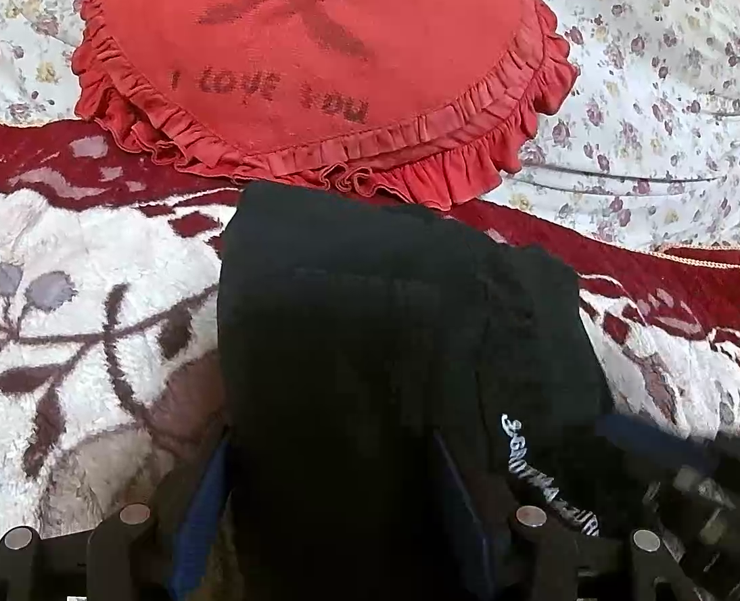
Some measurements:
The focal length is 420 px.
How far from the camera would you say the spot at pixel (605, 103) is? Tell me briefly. It's 40.5 cm away.
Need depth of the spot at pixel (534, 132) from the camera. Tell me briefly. 34.7 cm from the camera.
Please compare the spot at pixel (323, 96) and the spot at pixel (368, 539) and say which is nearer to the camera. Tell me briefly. Should be the spot at pixel (368, 539).
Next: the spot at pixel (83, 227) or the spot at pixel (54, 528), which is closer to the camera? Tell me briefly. The spot at pixel (54, 528), by the look of it.
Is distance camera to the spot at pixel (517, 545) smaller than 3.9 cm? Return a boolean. False
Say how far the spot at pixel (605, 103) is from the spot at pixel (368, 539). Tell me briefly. Close to 51.8 cm.
